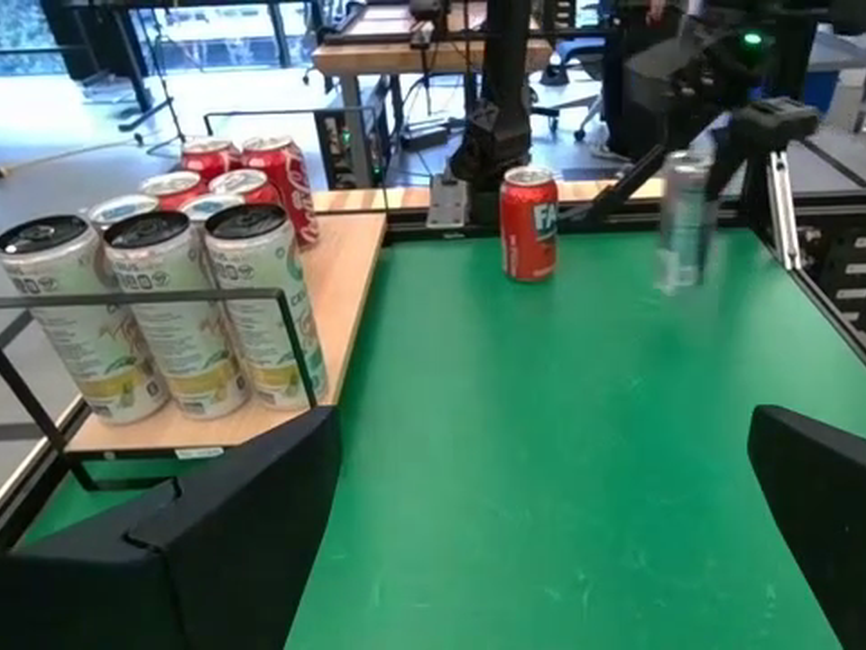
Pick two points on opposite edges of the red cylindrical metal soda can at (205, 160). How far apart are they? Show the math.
Actual size ≈ 5.1 cm
Edges: (181, 160), (233, 160)
Size in pixels = 233 - 181 = 52 px
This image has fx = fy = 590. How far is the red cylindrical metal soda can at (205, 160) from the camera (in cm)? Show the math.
Depth = focal length · actual size / size in pixels = 590 · 5.1 / 52 = 57.9 cm
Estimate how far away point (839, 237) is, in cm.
79.6
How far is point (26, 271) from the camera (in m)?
0.37
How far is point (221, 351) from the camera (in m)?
0.44
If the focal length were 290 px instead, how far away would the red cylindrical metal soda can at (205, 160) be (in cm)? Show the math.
Depth = focal length · actual size / size in pixels = 290 · 5.1 / 52 = 28.4 cm
